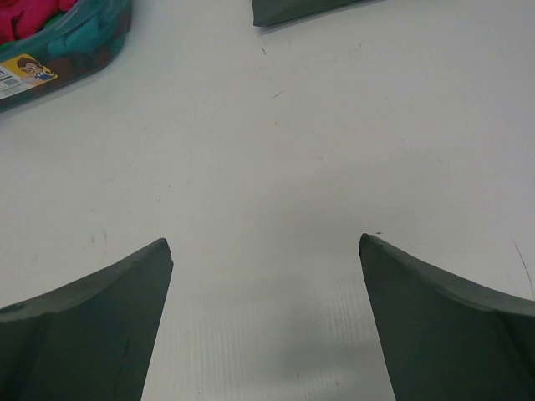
At which pixel can you see the sticker, and how far away, in millimetres?
(27,70), 413 mm
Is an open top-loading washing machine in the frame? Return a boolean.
false
